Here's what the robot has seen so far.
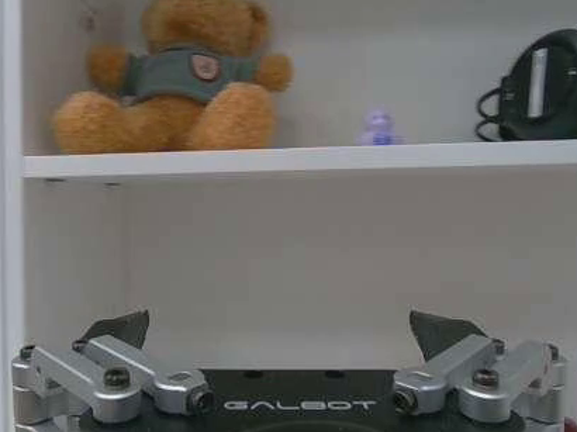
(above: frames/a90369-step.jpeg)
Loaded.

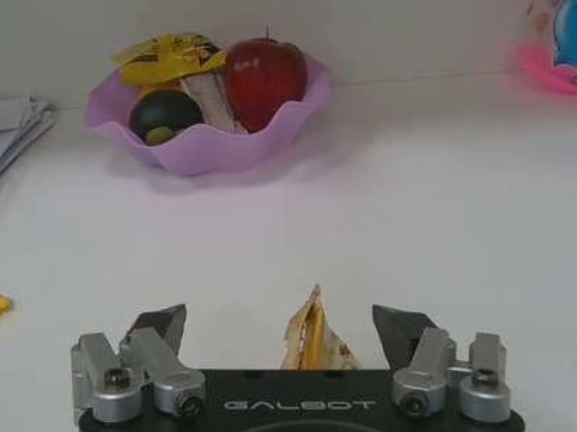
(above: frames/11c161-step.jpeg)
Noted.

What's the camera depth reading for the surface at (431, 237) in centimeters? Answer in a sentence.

It's 37.2cm away.

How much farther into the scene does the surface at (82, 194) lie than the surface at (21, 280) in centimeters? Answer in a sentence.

It's 8.4cm deeper.

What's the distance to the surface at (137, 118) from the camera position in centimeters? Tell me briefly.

44.4cm.

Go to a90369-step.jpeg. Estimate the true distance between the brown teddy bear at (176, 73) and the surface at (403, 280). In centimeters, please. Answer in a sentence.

That's roughly 35.4cm.

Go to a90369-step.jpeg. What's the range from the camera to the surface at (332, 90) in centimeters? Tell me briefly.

Around 67.2cm.

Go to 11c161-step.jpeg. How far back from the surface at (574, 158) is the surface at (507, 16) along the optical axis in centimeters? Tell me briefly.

Around 11.5cm deeper.

